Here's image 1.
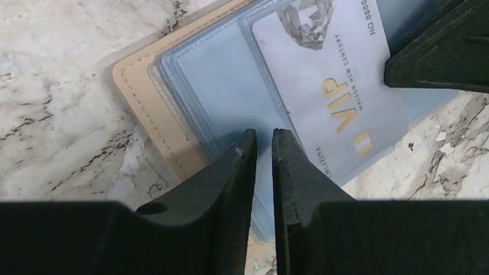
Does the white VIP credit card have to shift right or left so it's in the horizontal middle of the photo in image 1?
Left.

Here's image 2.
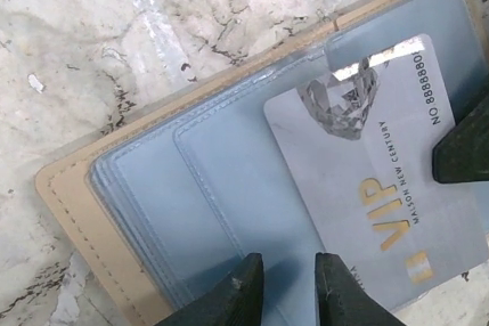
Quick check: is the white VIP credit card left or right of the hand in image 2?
Right.

